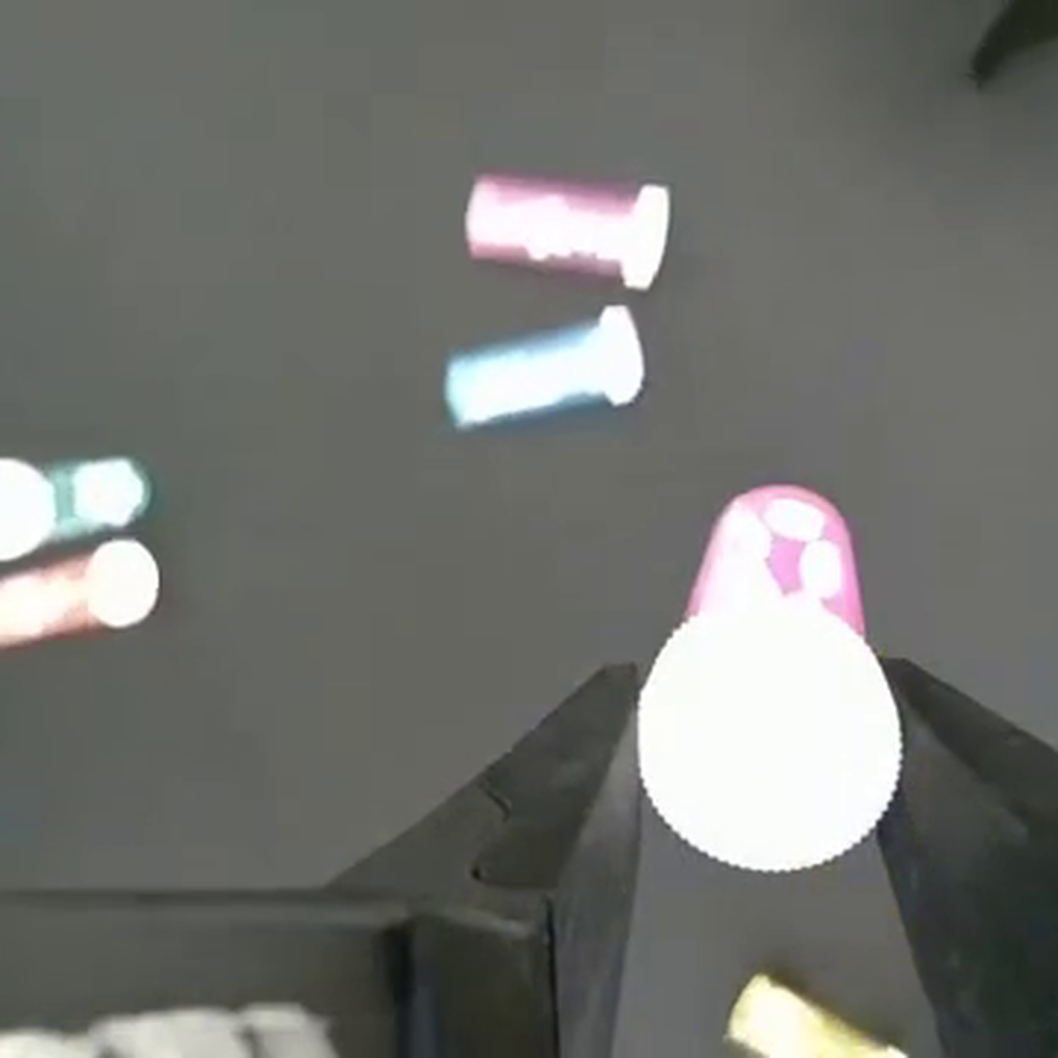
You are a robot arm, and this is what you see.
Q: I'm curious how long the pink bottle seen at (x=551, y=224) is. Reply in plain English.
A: Approximately 7.0 cm.
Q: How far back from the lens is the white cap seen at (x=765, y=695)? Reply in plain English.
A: That's 9.6 cm.
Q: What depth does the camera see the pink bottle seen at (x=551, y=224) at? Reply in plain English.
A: I'd say 32.0 cm.
